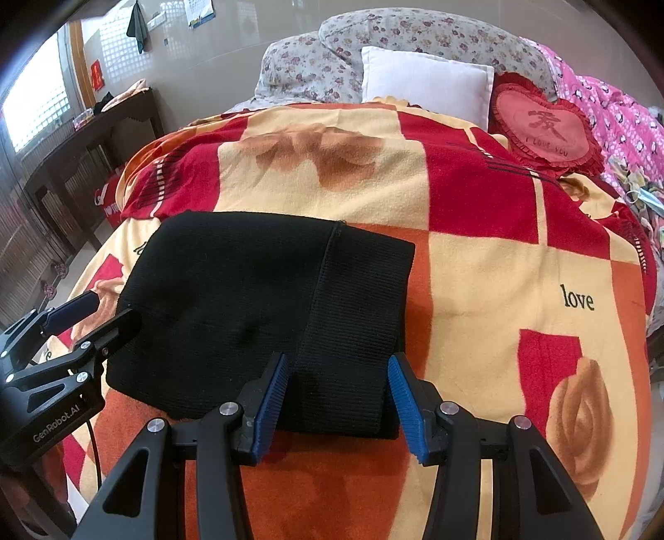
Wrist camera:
Now determine: pixel (176, 359) or pixel (521, 261), which is farther from the camera? -> Pixel (521, 261).
What distance separates pixel (521, 261) from pixel (151, 128)? -> 195.3 centimetres.
Is it pixel (355, 435) or pixel (203, 434) that's farther from the camera? -> Pixel (355, 435).
Compute the depth of pixel (151, 128) in camera coordinates. -> 108.9 centimetres.
